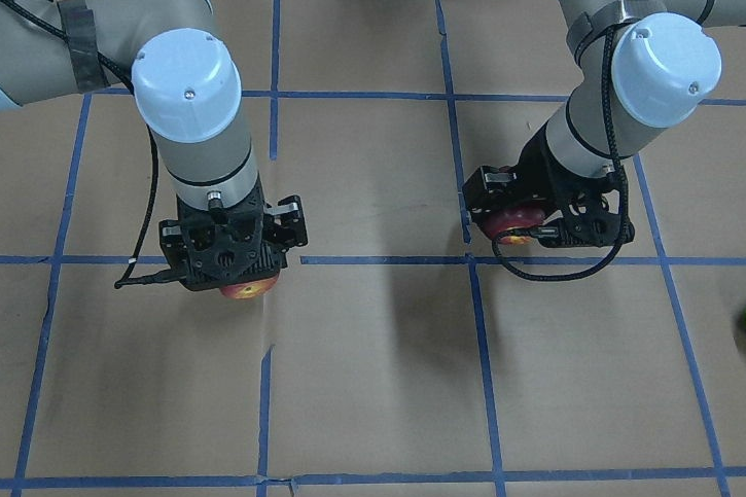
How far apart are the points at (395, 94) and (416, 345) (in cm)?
34.7
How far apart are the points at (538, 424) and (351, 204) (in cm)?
32.7
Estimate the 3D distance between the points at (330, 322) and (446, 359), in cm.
13.6
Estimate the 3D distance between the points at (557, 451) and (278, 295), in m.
0.344
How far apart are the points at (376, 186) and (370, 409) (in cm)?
27.1
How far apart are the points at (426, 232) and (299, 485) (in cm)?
32.4
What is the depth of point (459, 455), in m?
0.754
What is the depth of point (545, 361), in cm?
80.7
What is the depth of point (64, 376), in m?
0.775
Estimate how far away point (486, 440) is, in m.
0.765
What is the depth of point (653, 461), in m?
0.762
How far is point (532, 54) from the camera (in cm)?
103.0
